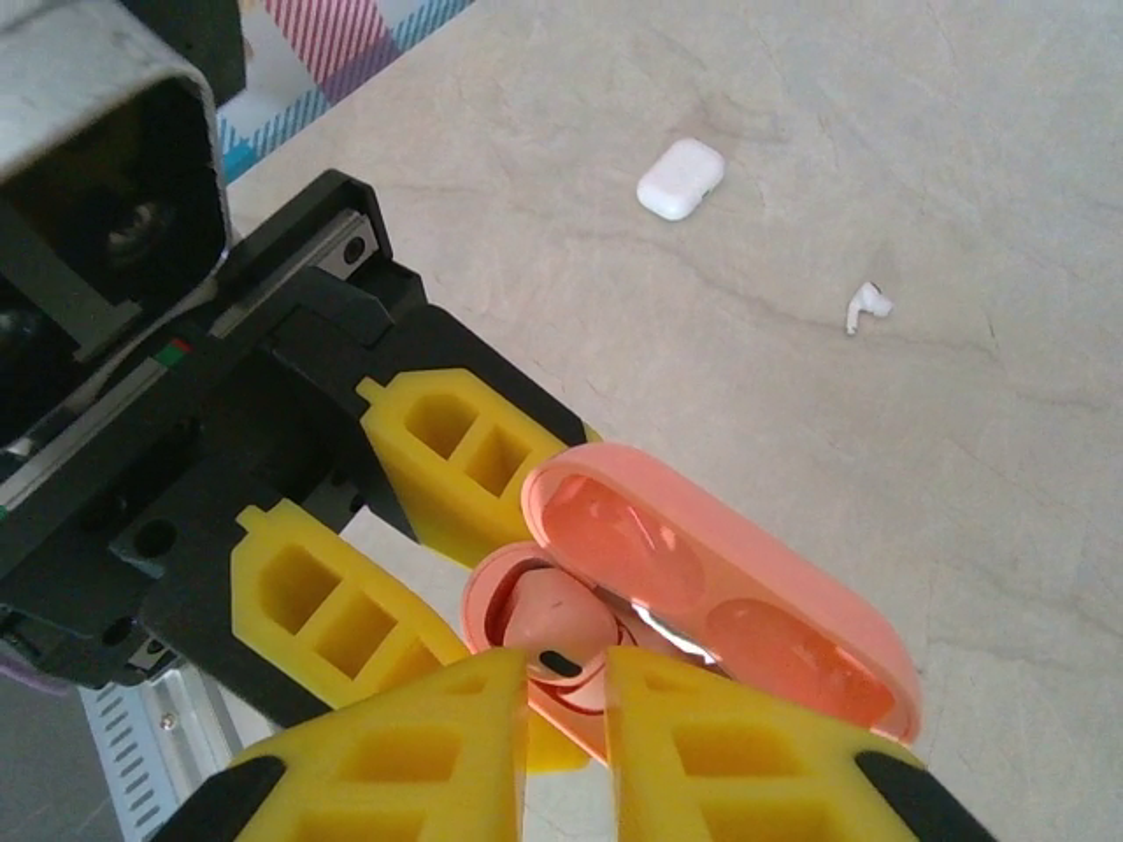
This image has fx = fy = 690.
(1) Length of the lid at (618, 518) (longest side)?
A. 9.1 cm
B. 3.5 cm
C. 5.6 cm
D. 2.2 cm
Solution: C
(2) Which is further into the scene, the lid at (618, 518) or the white earbud?
A. the white earbud
B. the lid
Solution: A
(3) Please compute the straight-line distance between the white earbud at (871, 302) and the lid at (618, 518).
A. 37.2 cm
B. 172.9 cm
C. 103.6 cm
D. 62.1 cm
Solution: A
